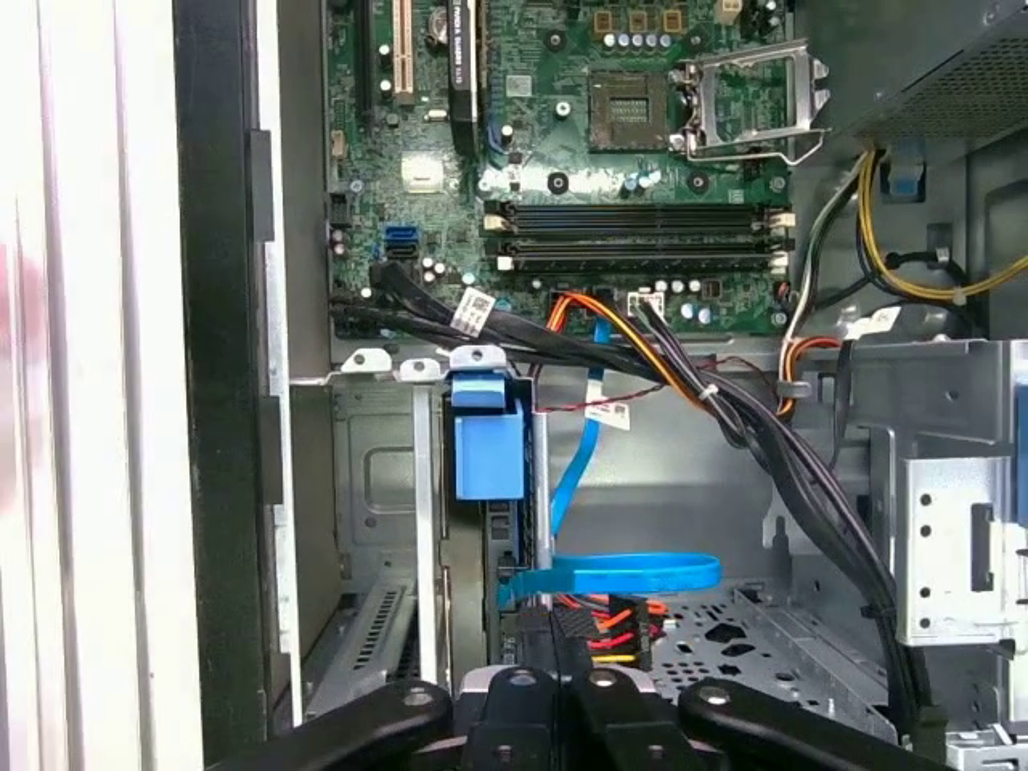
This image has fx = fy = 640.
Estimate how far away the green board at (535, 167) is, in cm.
33.8
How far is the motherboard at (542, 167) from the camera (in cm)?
33.7
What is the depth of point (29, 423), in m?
0.346
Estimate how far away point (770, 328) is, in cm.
34.2
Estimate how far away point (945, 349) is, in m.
0.223
